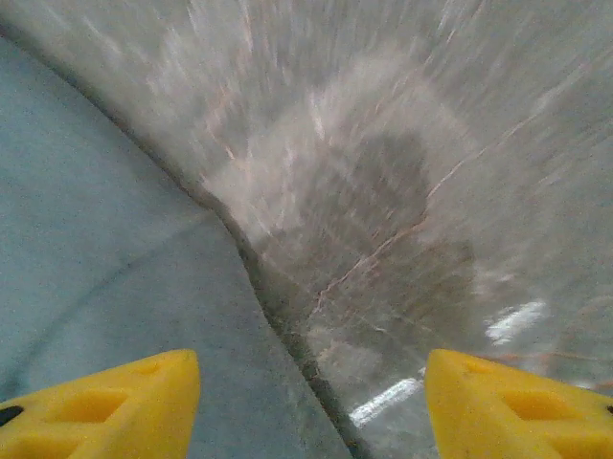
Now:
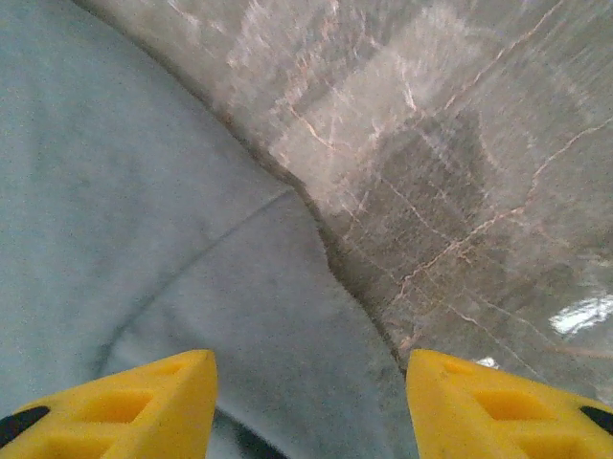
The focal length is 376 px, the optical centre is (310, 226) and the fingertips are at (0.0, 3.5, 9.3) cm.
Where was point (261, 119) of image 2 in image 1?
[182, 141]
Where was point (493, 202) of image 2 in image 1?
[395, 220]
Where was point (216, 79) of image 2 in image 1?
[136, 103]
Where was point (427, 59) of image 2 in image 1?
[333, 89]
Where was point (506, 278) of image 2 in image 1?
[409, 290]
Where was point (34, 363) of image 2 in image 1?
out of view
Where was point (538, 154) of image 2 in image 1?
[431, 177]
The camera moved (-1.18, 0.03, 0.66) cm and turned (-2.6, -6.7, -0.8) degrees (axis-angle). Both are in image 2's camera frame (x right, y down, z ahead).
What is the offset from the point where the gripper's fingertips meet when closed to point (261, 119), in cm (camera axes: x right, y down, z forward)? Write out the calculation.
In image 1: (182, 141)
Lens distortion: small
Without the rotation = (182, 141) rotated by (2.6, 6.7, 0.8) degrees = (230, 124)
Disparity in x = 230 - 261 = -31 px
Pixels from centre = 230 - 310 = -80 px
Depth = (focal length * move right - pixels from centre * move ahead) / disparity = (376 * (-1.18) - (-80) * 0.66) / (-31) = (-443.68 - (-52.8)) / (-31) = -390.88 / (-31) = 12.6 cm
Right of the camera = (x - centre x) * depth / focal length = (261 - 310) * 12.6 / 376 = -1.6 cm
Down from the camera = (y - centre y) * depth / focal length = (119 - 226) * 12.6 / 376 = -3.6 cm
Offset = (right, down, depth) - fingertips = (-1.6, -3.6, 12.6) - (0.0, 3.5, 9.3) = (-1.6, -7.1, 3.3) cm
Would the fingertips close on that exact spot? no
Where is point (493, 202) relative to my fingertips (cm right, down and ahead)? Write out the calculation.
In image 1: (395, 220)
Lens distortion: small
Without the rotation = (395, 220) rotated by (2.6, 6.7, 0.8) degrees = (443, 204)
Disparity in x = 443 - 493 = -50 px
Pixels from centre = 443 - 310 = 133 px
Depth = (focal length * move right - pixels from centre * move ahead) / disparity = (376 * (-1.18) - 133 * 0.66) / (-50) = (-443.68 - 87.78) / (-50) = -531.46 / (-50) = 10.6 cm
Right of the camera = (x - centre x) * depth / focal length = (493 - 310) * 10.6 / 376 = 5.2 cm
Down from the camera = (y - centre y) * depth / focal length = (202 - 226) * 10.6 / 376 = -0.7 cm
Offset = (right, down, depth) - fingertips = (5.2, -0.7, 10.6) - (0.0, 3.5, 9.3) = (5.2, -4.2, 1.3) cm
Would the fingertips close on that exact spot? no
